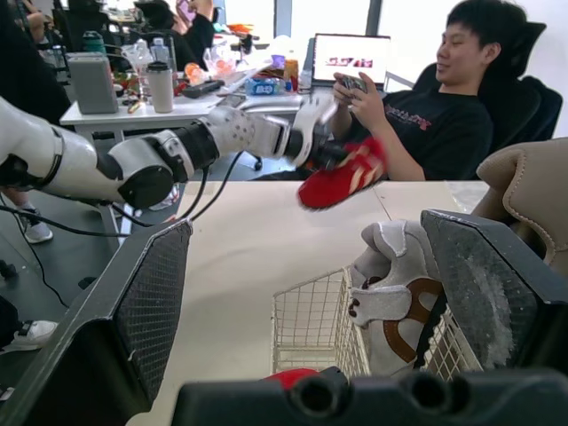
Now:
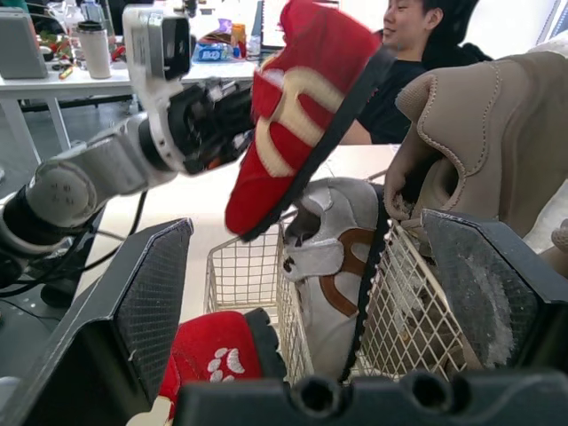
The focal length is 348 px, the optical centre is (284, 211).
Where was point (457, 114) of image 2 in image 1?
[554, 198]
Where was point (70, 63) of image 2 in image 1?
[137, 98]
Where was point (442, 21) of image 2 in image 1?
[500, 55]
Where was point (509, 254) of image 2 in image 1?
on the gripper
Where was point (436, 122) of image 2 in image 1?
[529, 204]
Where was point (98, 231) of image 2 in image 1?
hidden
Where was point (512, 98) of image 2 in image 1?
out of view
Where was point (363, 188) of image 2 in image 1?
hidden
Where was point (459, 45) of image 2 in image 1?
[518, 79]
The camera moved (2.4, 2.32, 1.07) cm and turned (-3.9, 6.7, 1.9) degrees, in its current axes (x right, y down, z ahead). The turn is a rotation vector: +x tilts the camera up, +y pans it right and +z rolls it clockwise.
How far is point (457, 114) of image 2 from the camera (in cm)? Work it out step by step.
In image 1: (554, 198)
Lens distortion: small
With the camera's turn undone = (554, 198) rotated by (3.9, -6.7, -1.9) degrees = (494, 168)
Parallax in y = 168 − 114 = 54 px
Pixels from centre = 168 − 211 = -43 px
Depth = (focal length × move down − pixels from centre × move ahead) ÷ parallax = (348 × 2.32 − (-43) × 1.07) ÷ 54 = (807.36 − (-46.01)) ÷ 54 = 853.37 ÷ 54 = 15.8 cm
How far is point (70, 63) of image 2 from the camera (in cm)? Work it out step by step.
In image 1: (137, 98)
Lens distortion: small
With the camera's turn undone = (137, 98) rotated by (3.9, -6.7, -1.9) degrees = (77, 69)
Parallax in x = 77 − 70 = 7 px, too small to triangulate
Depth ≈ 117.3 cm
